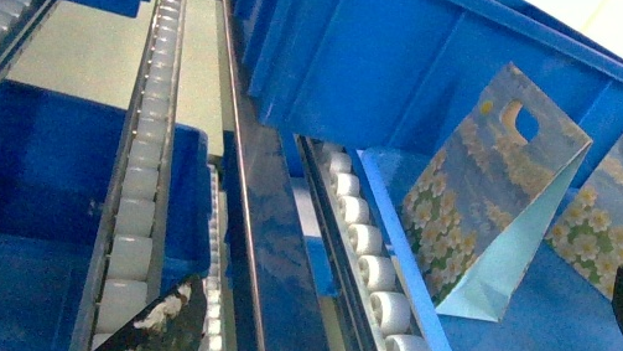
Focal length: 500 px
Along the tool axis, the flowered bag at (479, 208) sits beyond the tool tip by 20.8 centimetres.
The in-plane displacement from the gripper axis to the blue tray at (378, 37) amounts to 0.2 centimetres left and 4.1 centimetres down.
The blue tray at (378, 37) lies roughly 33.4 centimetres from the fingertips.
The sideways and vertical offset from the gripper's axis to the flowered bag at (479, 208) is 6.7 centimetres right and 12.5 centimetres down.
